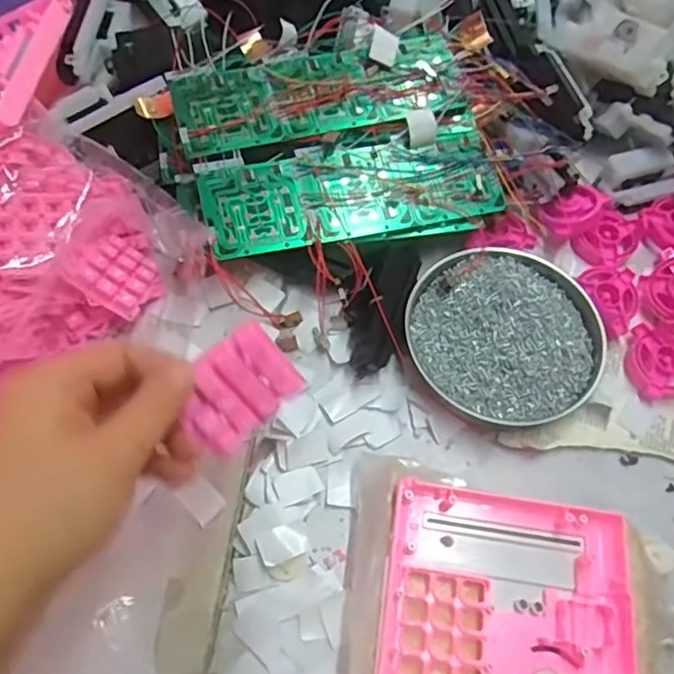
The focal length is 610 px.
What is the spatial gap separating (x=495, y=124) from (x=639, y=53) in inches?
4.85

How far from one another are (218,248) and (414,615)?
10.07 inches

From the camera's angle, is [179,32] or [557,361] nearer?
[557,361]

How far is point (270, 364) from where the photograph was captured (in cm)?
29.5

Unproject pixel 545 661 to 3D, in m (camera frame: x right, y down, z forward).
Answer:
(0.114, 0.177, 0.331)

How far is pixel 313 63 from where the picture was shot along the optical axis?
0.457 metres

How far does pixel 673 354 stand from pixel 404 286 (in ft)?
0.640

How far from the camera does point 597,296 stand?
0.446 m

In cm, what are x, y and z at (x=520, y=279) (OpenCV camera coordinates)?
(13.3, -4.2, 43.8)

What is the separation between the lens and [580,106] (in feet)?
1.528

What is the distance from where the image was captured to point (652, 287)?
17.60 inches

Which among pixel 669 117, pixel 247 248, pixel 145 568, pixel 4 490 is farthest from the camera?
pixel 669 117

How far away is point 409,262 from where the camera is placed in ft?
1.442

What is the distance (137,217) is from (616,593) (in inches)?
15.39

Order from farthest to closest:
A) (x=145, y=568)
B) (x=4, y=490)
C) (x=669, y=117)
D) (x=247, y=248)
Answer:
(x=669, y=117) > (x=247, y=248) > (x=145, y=568) > (x=4, y=490)

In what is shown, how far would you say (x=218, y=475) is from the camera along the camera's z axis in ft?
1.236

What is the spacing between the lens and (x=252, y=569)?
14.51 inches

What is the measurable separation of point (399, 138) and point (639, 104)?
20.8 centimetres

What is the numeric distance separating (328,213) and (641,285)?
0.239m

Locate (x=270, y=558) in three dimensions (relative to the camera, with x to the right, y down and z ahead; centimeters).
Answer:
(-4.0, 13.4, 36.5)

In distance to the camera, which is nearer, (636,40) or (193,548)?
(193,548)

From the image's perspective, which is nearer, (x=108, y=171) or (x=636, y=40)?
(x=108, y=171)

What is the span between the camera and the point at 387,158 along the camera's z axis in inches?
17.49
